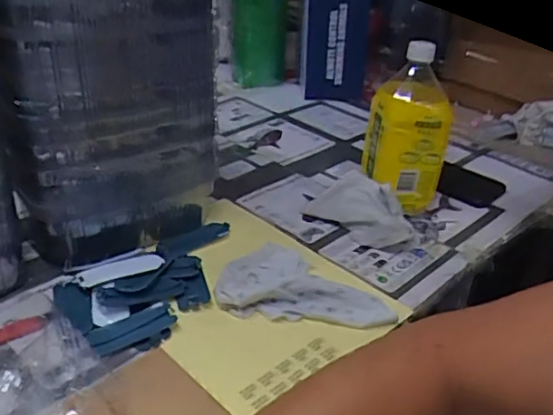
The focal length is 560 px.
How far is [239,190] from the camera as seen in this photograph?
73.7 cm

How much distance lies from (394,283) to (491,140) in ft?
1.543

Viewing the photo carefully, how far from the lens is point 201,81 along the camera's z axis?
0.557 m

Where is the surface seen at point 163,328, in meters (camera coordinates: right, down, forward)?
(-0.101, 0.108, 0.495)

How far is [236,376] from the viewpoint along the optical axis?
1.491 ft

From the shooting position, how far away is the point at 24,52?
0.448m

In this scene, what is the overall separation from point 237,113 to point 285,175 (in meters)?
0.235

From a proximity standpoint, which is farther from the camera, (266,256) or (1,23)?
(266,256)

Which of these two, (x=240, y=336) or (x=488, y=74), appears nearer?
(x=240, y=336)

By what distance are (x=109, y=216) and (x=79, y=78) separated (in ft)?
0.492

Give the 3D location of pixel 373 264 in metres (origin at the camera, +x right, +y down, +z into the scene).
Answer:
(0.106, 0.062, 0.610)

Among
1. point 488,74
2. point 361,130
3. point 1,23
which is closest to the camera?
point 1,23

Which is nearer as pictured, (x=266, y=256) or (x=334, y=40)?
(x=266, y=256)

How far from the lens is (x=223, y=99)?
1.034 m

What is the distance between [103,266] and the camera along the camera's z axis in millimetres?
551

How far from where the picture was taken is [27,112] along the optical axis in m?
0.471

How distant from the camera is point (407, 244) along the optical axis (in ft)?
2.069

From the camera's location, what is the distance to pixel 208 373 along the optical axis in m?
0.461

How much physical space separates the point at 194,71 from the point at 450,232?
0.358m

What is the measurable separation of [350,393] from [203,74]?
0.341m

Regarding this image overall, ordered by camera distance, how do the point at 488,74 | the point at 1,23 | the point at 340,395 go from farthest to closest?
the point at 488,74
the point at 1,23
the point at 340,395

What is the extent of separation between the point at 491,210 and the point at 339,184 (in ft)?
0.663

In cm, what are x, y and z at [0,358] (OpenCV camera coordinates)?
(-23.0, 12.6, 46.2)
